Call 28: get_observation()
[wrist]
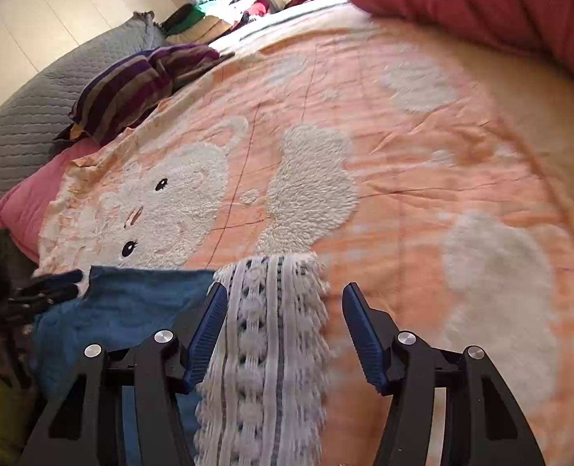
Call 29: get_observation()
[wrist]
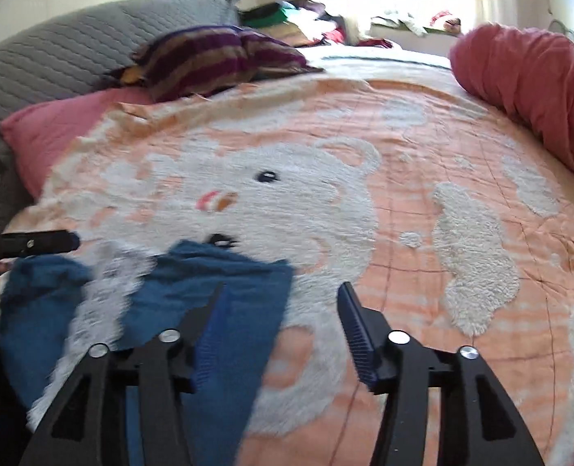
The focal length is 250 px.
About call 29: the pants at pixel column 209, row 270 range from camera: 17.5 centimetres
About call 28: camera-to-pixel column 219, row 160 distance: 30.5 centimetres
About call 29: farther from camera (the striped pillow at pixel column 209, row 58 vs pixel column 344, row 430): the striped pillow at pixel column 209, row 58
